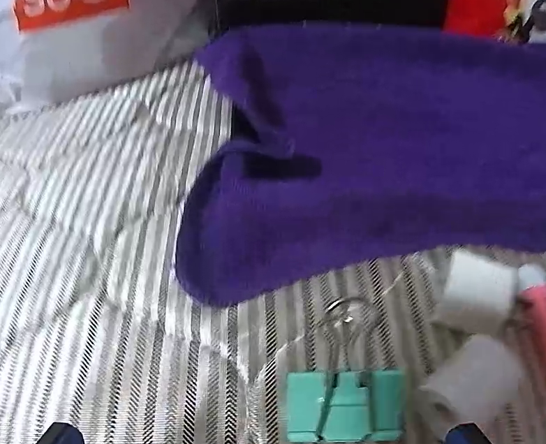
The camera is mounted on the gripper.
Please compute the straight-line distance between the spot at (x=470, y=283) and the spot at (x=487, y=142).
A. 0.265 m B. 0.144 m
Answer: B.
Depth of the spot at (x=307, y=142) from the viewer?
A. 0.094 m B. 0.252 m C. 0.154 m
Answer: B.
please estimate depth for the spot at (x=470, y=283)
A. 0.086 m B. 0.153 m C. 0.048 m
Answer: B.
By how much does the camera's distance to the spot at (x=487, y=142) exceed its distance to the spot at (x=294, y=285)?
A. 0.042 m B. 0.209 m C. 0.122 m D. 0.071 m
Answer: D.
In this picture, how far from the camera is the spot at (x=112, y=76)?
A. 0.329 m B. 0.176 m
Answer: A.
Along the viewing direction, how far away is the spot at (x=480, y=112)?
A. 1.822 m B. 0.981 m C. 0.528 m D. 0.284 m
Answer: D.
